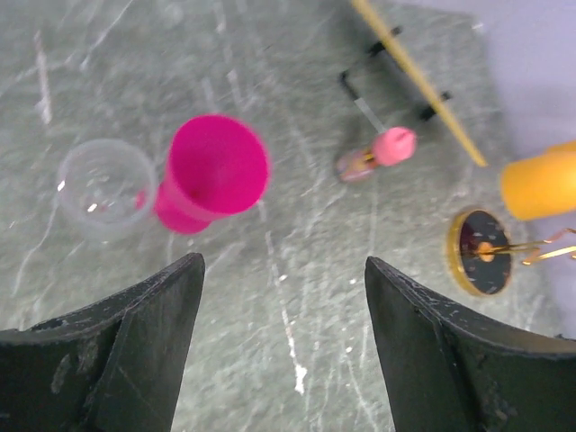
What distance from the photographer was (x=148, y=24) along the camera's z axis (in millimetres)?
443

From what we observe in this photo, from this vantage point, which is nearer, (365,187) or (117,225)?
(117,225)

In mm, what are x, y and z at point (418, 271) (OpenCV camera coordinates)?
(214, 86, 569)

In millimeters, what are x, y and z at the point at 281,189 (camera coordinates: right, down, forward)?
(-8, -40, 486)

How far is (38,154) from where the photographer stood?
367 millimetres

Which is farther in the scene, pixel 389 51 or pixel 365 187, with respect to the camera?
pixel 389 51

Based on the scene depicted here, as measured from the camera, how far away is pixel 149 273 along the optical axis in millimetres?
396

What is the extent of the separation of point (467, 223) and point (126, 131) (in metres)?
0.554

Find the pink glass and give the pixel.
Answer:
(213, 173)

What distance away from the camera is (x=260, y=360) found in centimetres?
43.3

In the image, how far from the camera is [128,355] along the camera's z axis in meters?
0.084

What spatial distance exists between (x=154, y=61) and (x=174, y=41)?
41mm

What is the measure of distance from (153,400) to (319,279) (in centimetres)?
39.6

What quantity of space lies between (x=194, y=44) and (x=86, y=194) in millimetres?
243

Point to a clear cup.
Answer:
[106,186]

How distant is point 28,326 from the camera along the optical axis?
0.339 meters

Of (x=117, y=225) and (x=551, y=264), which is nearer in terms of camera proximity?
(x=117, y=225)

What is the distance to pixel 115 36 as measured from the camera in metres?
0.423

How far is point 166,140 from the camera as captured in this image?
1.407ft
